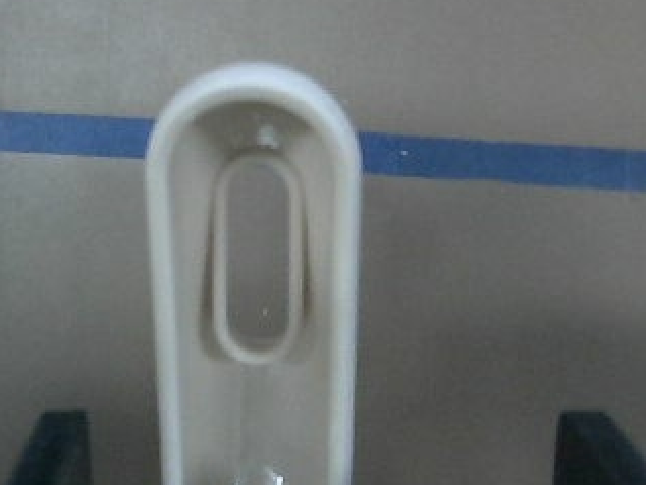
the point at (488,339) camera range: 23 cm
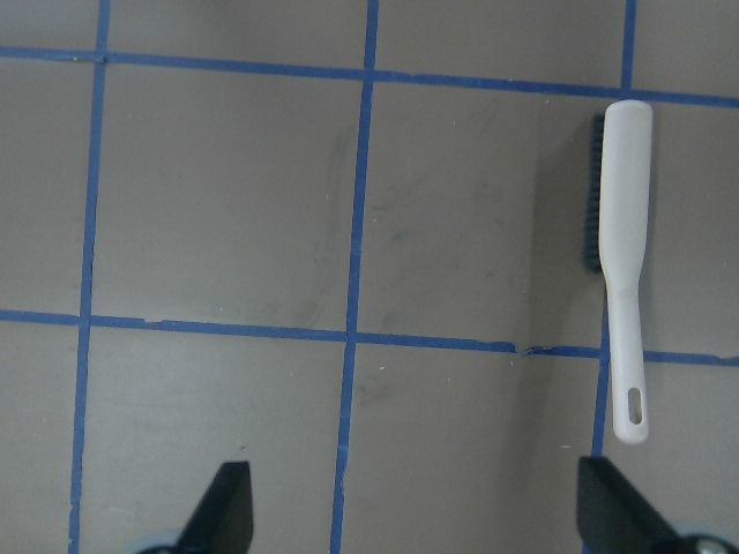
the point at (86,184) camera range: 49 cm
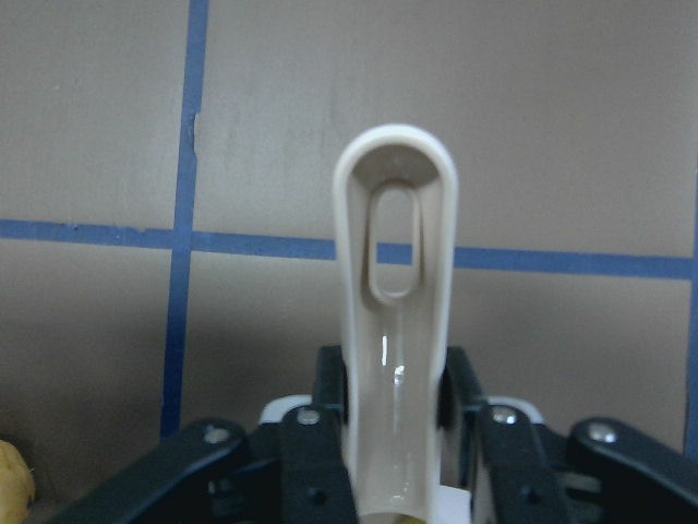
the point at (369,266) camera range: 15 cm
